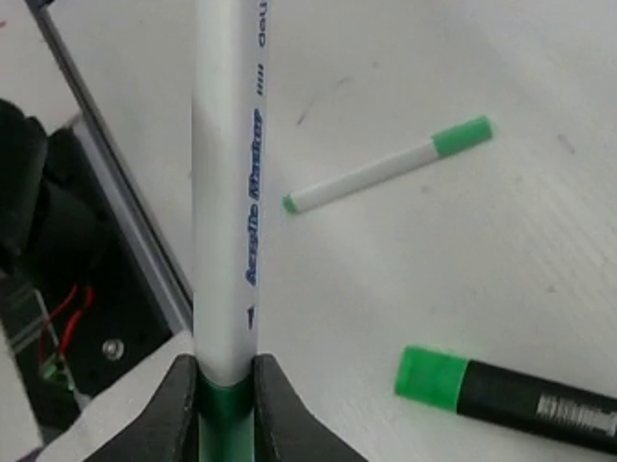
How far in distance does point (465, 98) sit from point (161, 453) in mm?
359

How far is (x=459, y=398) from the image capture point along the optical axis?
1.130ft

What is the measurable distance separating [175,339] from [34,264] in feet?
0.325

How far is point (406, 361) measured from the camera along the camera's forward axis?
36.0 cm

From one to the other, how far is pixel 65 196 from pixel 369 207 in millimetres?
186

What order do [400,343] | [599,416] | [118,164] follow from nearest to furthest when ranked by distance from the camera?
1. [599,416]
2. [400,343]
3. [118,164]

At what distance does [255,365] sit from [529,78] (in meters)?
0.319

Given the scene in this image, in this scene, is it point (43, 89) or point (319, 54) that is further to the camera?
point (43, 89)

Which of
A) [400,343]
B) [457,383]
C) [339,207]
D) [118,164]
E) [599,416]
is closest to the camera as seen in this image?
[599,416]

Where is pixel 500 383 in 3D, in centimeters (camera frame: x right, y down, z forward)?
(8.8, 7.1, 34.0)

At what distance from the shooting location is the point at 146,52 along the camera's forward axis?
532 mm

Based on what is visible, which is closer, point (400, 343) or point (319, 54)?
point (400, 343)

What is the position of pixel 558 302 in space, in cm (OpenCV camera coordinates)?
(11.9, 3.5, 35.8)

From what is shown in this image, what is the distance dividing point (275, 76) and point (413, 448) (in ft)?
0.818

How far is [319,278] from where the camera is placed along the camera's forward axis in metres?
0.411

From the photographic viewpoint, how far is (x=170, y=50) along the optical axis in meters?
0.522

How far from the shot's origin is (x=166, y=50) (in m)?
0.524

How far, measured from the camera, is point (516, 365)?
355 mm

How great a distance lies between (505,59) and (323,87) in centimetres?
10.8

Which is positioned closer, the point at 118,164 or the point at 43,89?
the point at 118,164

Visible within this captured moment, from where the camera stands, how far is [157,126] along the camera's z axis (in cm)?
50.1

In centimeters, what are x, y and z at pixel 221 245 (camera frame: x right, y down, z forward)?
(-1.5, 0.3, 12.5)

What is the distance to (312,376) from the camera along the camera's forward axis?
39.1cm
